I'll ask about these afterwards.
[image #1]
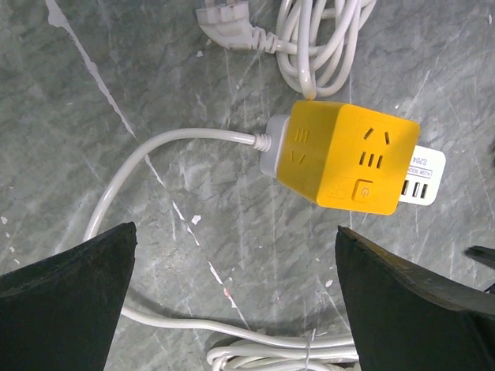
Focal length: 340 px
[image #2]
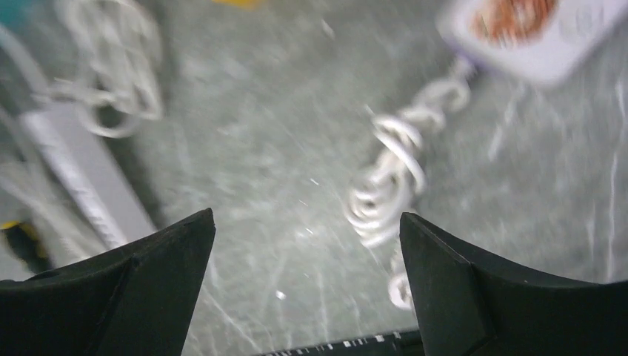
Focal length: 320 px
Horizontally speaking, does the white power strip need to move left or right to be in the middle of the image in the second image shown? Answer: right
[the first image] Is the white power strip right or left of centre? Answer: right
